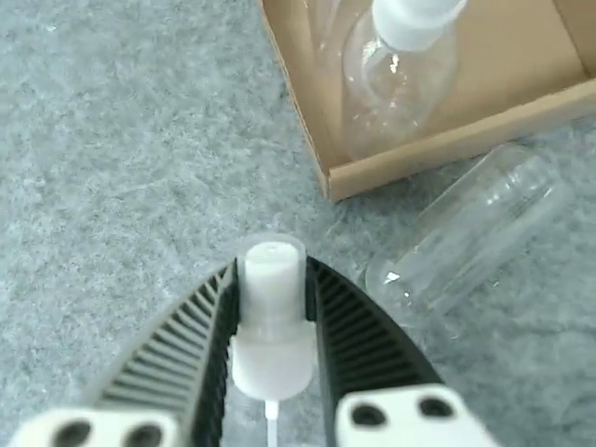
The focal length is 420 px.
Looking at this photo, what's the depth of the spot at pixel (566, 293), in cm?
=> 19.9 centimeters
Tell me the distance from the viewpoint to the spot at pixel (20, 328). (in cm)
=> 26.2 centimeters
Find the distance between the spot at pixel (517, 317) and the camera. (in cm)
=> 20.2 centimeters
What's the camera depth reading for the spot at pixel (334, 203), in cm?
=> 24.7 centimeters
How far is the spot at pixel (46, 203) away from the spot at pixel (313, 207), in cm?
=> 17.3 centimeters
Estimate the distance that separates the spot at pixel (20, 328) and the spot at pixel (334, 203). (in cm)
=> 21.0 centimeters
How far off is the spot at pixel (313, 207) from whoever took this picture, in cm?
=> 24.9 centimeters
